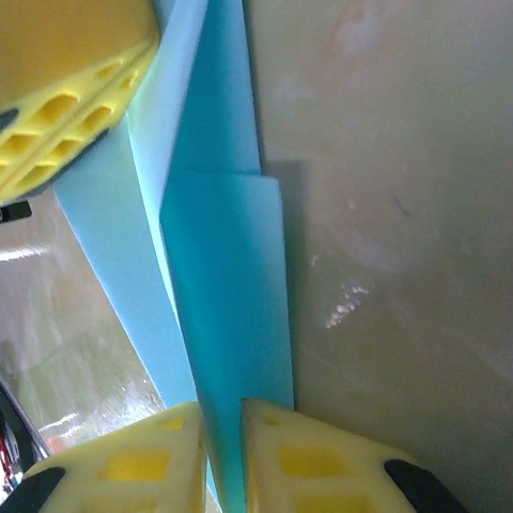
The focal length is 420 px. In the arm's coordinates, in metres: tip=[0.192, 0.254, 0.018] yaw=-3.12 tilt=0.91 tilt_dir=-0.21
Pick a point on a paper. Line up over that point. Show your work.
Paper: pixel (230, 278)
Going straight down, the gripper lands at: (228, 417)
Error right in the image ≈ -0.002 m
Error up in the image ≈ 0.031 m
Image right, in the arm's axes = (cos(yaw), sin(yaw)) = (cos(-3.12), sin(-3.12)) = (-1.000, -0.022)
Image up, in the arm's axes = (-sin(yaw), cos(yaw)) = (0.022, -1.000)
Move = error right * image right + error up * image up = -0.002 * (-1.000, -0.022) + 0.031 * (0.022, -1.000) = (0.003, -0.031) m
Target = tip + move = (0.192, 0.254) + (0.003, -0.031) = (0.195, 0.223) m
Length of the move = sqrt(0.003^2 + (-0.031)^2) = 0.031 m
Lined up already (within 0.02 m)? 0.031 >= 0.02, so no
